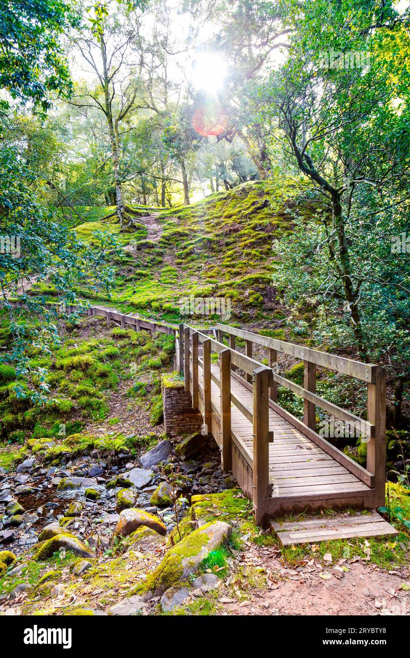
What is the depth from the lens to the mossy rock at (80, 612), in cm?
259.0
